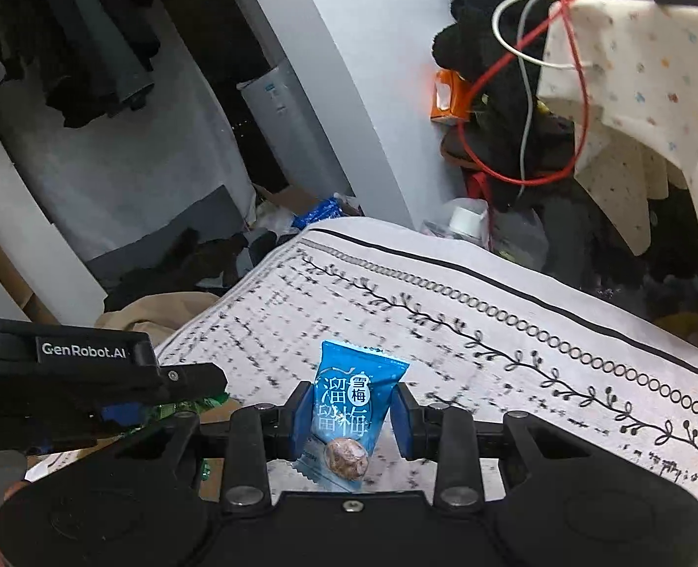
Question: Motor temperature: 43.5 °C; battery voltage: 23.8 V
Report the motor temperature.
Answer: The motor temperature is 43.5 °C.

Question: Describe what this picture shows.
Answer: A black gripper holds a small blue snack packet over a white patterned cloth in a cluttered room with clothes and bags in the background.

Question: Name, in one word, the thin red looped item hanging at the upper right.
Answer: Cable

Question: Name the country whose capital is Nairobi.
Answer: Kenya

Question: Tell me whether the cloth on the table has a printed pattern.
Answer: Yes, it does.

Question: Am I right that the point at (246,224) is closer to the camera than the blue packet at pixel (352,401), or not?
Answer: no

